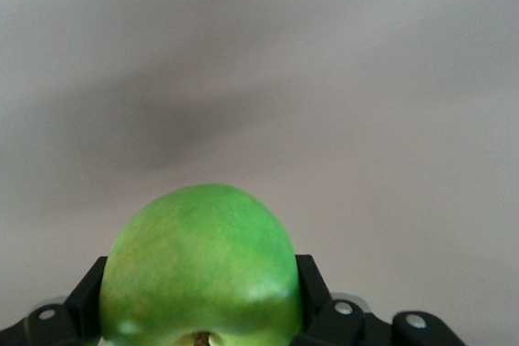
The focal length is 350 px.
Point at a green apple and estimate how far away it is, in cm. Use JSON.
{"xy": [202, 270], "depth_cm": 11.4}
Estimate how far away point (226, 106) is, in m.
0.35
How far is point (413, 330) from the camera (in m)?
0.10
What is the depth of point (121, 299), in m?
0.12
